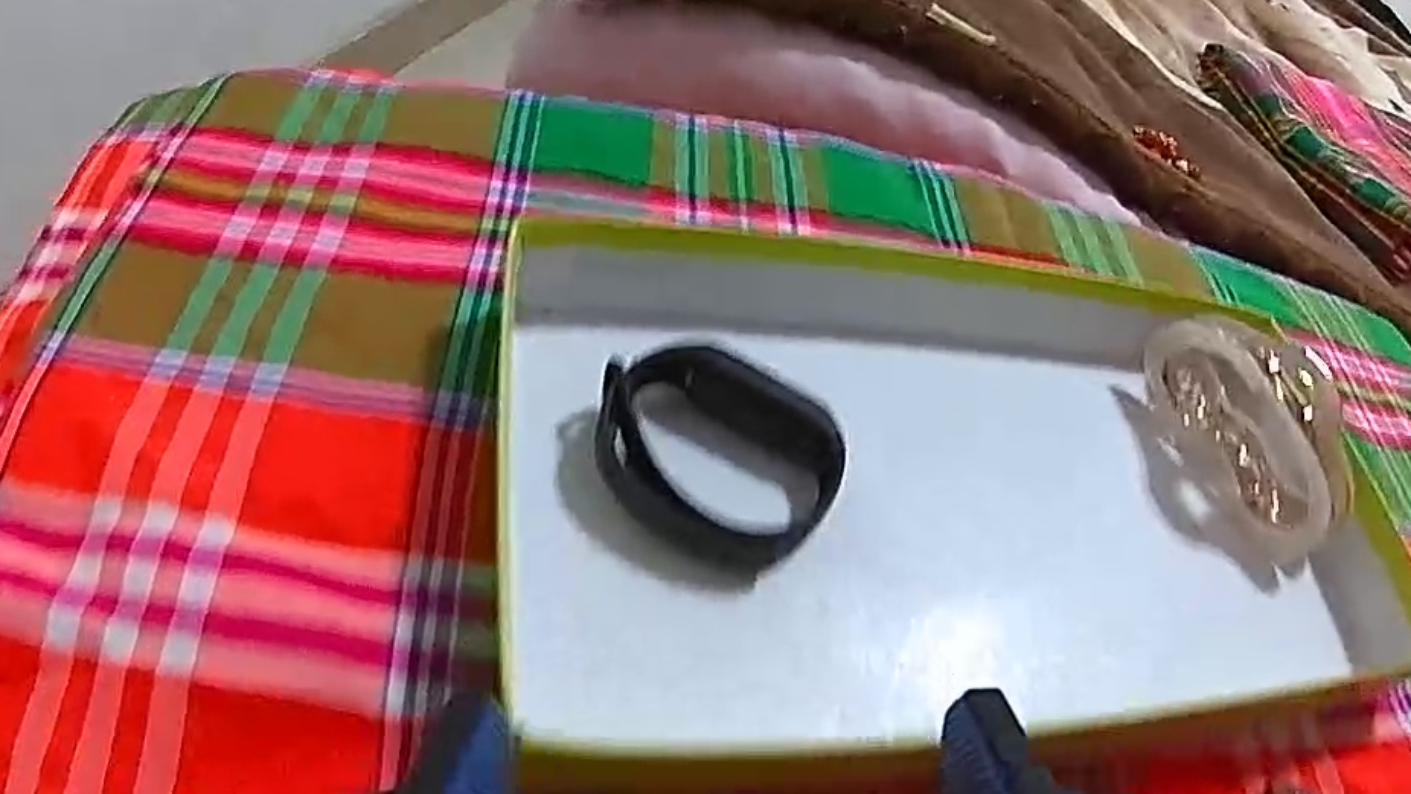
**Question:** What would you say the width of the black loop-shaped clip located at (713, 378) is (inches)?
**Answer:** Around 2.6 in, I'd say.

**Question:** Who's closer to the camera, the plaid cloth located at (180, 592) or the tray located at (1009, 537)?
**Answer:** That's the plaid cloth.

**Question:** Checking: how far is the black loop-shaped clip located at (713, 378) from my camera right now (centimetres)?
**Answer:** Around 25.0 cm.

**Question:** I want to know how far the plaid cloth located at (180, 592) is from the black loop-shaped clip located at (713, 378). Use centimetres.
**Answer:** Roughly 14.6 cm in a straight line.

